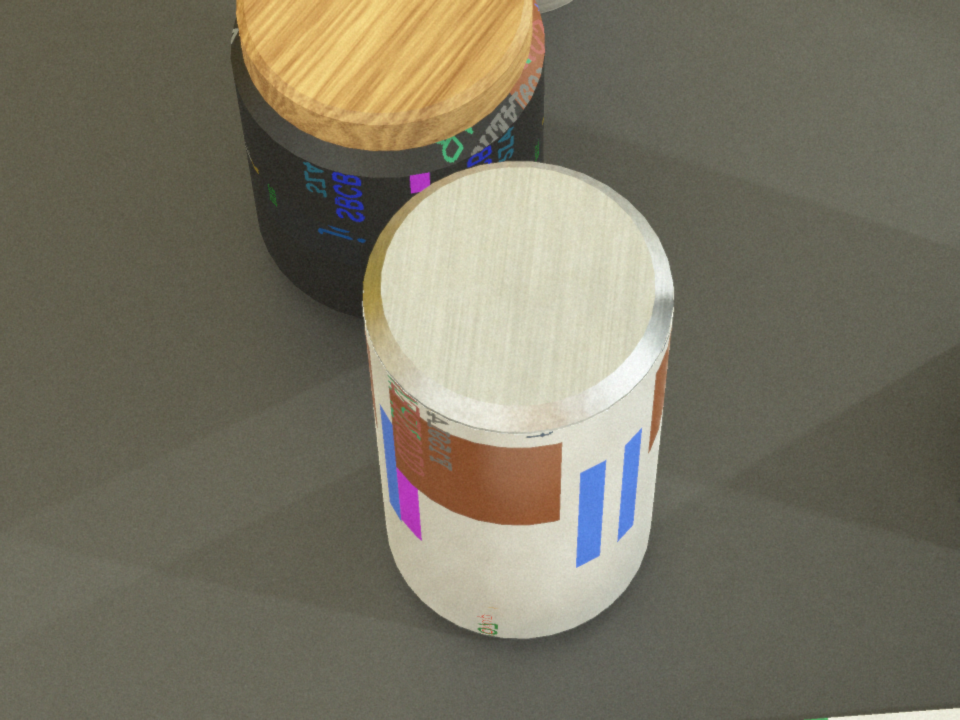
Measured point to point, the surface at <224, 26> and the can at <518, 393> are 23.1 cm apart.
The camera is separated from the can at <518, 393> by 54.6 cm.
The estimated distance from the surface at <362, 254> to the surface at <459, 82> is 6.4 cm.
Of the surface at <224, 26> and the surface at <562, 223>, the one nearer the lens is the surface at <562, 223>.
